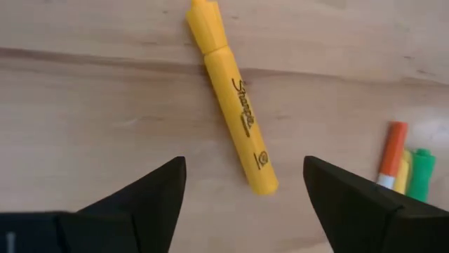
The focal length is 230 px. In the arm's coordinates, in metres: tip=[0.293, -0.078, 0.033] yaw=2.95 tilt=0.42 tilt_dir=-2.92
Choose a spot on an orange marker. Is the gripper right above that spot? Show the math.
Orange marker: pixel (393, 150)
Spot straight below the gripper: (215, 145)
Gap right in the picture ≈ 0.154 m
Gap up in the picture ≈ -0.015 m
Picture right, in the arm's axes = (cos(yaw), sin(yaw)) = (cos(2.95), sin(2.95)) = (-0.982, 0.190)
Picture up, in the arm's axes = (-sin(yaw), cos(yaw)) = (-0.190, -0.982)
Move = gap right × picture right + gap up × picture up = 0.154 × (-0.982, 0.190) + (-0.015) × (-0.190, -0.982) = (-0.148, 0.044) m
New position = tip + move = (0.293, -0.078) + (-0.148, 0.044) = (0.145, -0.034) m
Distance to move = √((-0.148)² + 0.044²) = 0.154 m
Lined up (within 0.02 m)? 0.154 ≥ 0.02, so no
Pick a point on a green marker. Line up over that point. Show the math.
Green marker: pixel (423, 159)
Spot straight below the gripper: (215, 145)
Gap right in the picture ≈ 0.183 m
Gap up in the picture ≈ -0.024 m
Picture right, in the arm's axes = (cos(yaw), sin(yaw)) = (cos(2.95), sin(2.95)) = (-0.982, 0.190)
Picture up, in the arm's axes = (-sin(yaw), cos(yaw)) = (-0.190, -0.982)
Move = gap right × picture right + gap up × picture up = 0.183 × (-0.982, 0.190) + (-0.024) × (-0.190, -0.982) = (-0.175, 0.058) m
New position = tip + move = (0.293, -0.078) + (-0.175, 0.058) = (0.118, -0.020) m
Distance to move = √((-0.175)² + 0.058²) = 0.184 m
Already lined up (within 0.02 m)? 0.184 ≥ 0.02, so no
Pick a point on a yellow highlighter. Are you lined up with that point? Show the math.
Yellow highlighter: pixel (203, 14)
Spot straight below the gripper: (215, 145)
Gap right in the picture ≈ -0.011 m
Gap up in the picture ≈ 0.076 m
Picture right, in the arm's axes = (cos(yaw), sin(yaw)) = (cos(2.95), sin(2.95)) = (-0.982, 0.190)
Picture up, in the arm's axes = (-sin(yaw), cos(yaw)) = (-0.190, -0.982)
Move = gap right × picture right + gap up × picture up = -0.011 × (-0.982, 0.190) + 0.076 × (-0.190, -0.982) = (-0.004, -0.077) m
New position = tip + move = (0.293, -0.078) + (-0.004, -0.077) = (0.289, -0.155) m
Distance to move = √((-0.004)² + (-0.077)²) = 0.077 m
Lined up (within 0.02 m)? 0.077 ≥ 0.02, so no
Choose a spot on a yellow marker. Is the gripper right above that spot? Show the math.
Yellow marker: pixel (401, 181)
Spot straight below the gripper: (215, 145)
Gap right in the picture ≈ 0.165 m
Gap up in the picture ≈ -0.044 m
Picture right, in the arm's axes = (cos(yaw), sin(yaw)) = (cos(2.95), sin(2.95)) = (-0.982, 0.190)
Picture up, in the arm's axes = (-sin(yaw), cos(yaw)) = (-0.190, -0.982)
Move = gap right × picture right + gap up × picture up = 0.165 × (-0.982, 0.190) + (-0.044) × (-0.190, -0.982) = (-0.154, 0.075) m
New position = tip + move = (0.293, -0.078) + (-0.154, 0.075) = (0.139, -0.003) m
Distance to move = √((-0.154)² + 0.075²) = 0.171 m
Lined up (within 0.02 m)? 0.171 ≥ 0.02, so no
